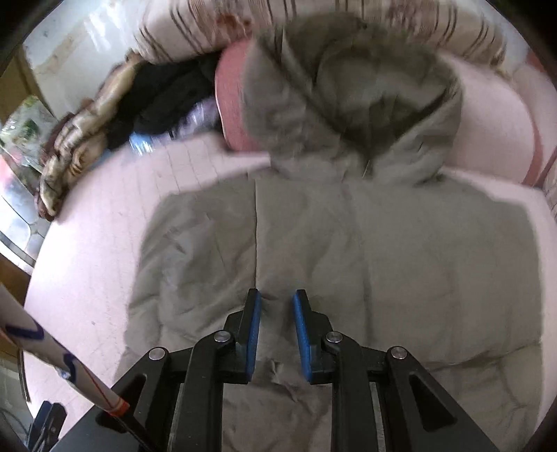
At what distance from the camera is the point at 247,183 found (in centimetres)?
24.0

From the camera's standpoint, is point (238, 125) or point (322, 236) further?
point (238, 125)

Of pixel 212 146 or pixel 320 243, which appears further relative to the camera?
pixel 212 146

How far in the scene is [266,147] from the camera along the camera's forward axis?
23.4 cm

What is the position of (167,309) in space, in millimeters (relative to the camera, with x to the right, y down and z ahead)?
(-92, 63, 159)

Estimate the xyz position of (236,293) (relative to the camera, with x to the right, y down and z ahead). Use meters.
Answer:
(-0.030, 0.045, 0.162)

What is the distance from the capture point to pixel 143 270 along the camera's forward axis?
18.2cm

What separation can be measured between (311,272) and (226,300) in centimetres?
7.1

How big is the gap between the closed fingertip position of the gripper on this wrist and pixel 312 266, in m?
0.053

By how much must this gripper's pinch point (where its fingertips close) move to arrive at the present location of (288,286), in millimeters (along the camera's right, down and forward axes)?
(9, 3, 34)

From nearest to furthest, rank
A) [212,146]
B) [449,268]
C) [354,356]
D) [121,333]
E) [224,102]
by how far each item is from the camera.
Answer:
[354,356] < [449,268] < [121,333] < [224,102] < [212,146]

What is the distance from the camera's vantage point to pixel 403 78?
0.169 metres

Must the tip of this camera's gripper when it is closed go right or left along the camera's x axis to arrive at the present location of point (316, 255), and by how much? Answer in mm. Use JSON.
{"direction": "right", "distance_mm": 34}

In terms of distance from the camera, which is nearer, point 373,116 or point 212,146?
point 373,116

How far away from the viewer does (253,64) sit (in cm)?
14.9

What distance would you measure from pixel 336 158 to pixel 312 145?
0.114ft

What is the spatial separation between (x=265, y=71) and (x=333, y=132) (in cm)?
9.9

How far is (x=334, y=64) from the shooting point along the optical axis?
0.158m

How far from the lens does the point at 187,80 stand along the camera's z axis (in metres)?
0.342

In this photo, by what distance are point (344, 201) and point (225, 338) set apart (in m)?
0.189

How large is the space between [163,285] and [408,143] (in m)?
0.311

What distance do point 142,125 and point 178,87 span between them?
116 millimetres

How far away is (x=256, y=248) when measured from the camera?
0.598ft

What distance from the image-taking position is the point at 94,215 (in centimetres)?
32.2

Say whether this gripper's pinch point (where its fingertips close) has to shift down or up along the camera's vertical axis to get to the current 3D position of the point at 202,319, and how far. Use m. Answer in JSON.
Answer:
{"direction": "down", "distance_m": 0.029}

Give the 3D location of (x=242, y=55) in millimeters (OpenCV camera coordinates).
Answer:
(-55, -301, 260)

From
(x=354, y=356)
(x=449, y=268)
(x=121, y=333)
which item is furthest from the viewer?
(x=121, y=333)
